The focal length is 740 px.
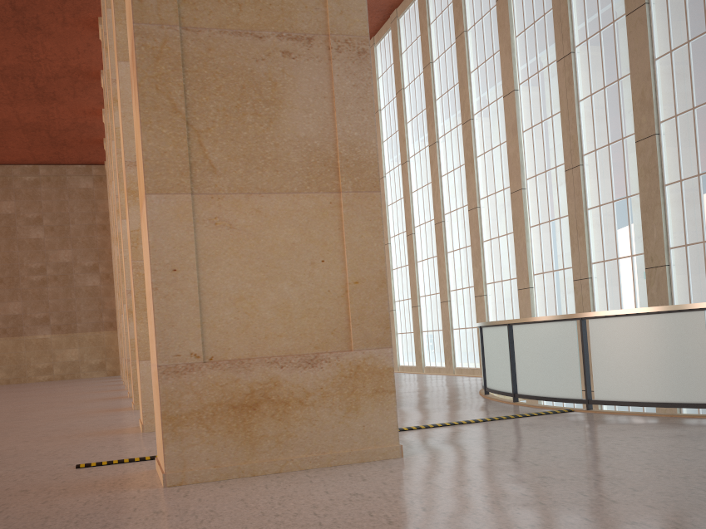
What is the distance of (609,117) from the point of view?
72.3 feet

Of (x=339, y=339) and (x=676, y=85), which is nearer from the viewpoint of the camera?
(x=339, y=339)

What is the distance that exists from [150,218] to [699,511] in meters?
6.57

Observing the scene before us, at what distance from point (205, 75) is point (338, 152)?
1.90 m

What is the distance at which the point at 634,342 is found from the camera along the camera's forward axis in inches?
484

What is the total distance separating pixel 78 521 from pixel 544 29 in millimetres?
22664

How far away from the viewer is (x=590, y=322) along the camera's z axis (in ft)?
42.8

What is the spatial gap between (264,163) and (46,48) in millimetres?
33360

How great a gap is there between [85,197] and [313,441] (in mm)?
55943

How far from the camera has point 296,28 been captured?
32.1 feet

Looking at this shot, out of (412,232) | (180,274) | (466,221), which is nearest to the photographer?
(180,274)

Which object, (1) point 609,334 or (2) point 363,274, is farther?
(1) point 609,334

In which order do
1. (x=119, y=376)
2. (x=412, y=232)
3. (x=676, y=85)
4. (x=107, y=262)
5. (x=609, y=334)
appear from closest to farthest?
(x=609, y=334) → (x=676, y=85) → (x=412, y=232) → (x=119, y=376) → (x=107, y=262)

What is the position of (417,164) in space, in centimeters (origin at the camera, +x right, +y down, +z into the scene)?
(304, -469, 3522)

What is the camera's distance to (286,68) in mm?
9685

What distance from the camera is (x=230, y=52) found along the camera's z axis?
9481 millimetres

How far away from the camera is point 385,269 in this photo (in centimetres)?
976

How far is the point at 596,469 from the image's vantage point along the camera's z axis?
25.7ft

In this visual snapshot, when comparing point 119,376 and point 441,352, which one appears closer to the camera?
point 441,352

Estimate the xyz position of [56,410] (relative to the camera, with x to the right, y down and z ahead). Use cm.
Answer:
(-950, 468, 2313)

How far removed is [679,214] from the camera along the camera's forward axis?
19.4 m

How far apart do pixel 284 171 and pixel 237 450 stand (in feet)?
11.7

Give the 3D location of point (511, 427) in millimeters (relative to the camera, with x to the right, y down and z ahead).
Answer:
(2555, 2617, 11683)
